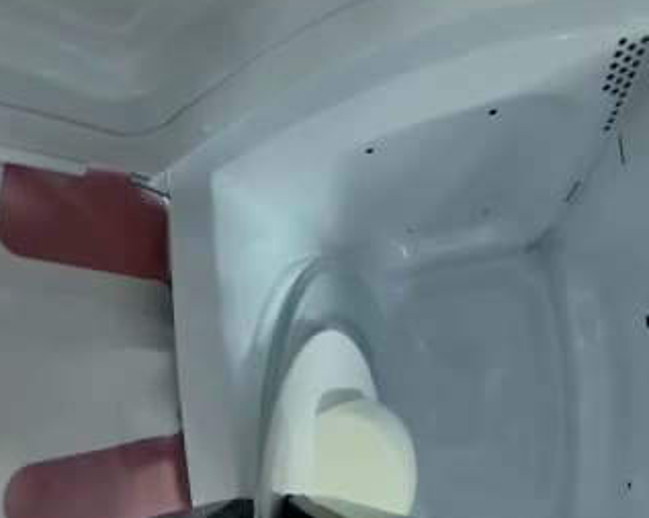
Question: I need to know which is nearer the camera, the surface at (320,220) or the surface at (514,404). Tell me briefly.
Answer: The nearer one is the surface at (320,220).

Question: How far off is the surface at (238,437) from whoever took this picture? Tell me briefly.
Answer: Maybe 10.0 centimeters.

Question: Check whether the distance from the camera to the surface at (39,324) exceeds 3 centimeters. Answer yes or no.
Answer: yes

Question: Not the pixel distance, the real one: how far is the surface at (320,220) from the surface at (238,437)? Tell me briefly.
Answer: I'd say 13.7 centimeters.

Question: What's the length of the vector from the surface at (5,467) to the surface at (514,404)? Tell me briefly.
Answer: Estimated: 36.7 centimeters.

